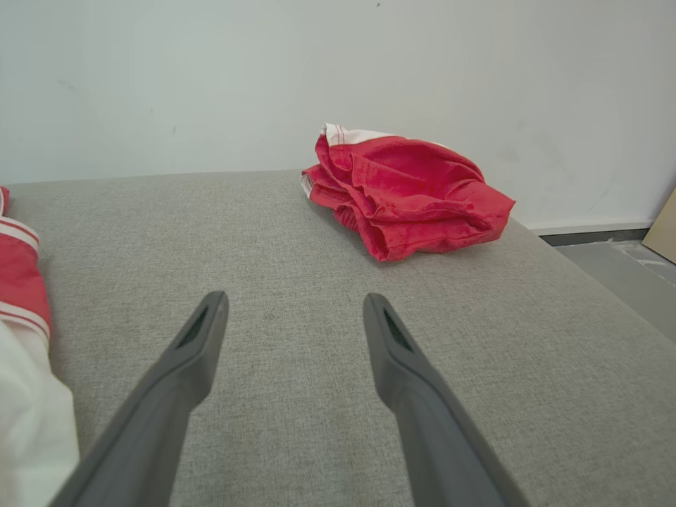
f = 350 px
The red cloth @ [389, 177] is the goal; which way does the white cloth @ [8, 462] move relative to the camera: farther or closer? Farther.
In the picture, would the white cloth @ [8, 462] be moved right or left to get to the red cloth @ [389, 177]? Right.
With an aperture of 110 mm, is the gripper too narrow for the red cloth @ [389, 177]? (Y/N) Y.
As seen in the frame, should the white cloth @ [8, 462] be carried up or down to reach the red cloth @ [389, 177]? Up.
